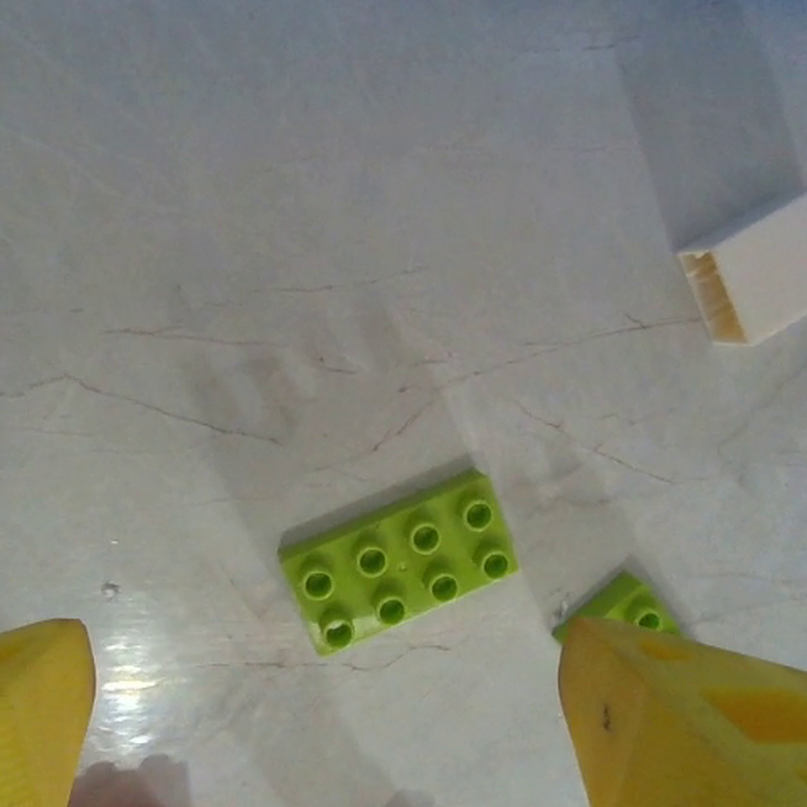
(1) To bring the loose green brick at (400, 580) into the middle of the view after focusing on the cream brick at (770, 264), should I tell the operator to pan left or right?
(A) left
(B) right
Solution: A
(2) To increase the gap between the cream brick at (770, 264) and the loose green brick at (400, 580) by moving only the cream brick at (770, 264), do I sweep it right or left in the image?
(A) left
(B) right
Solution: B
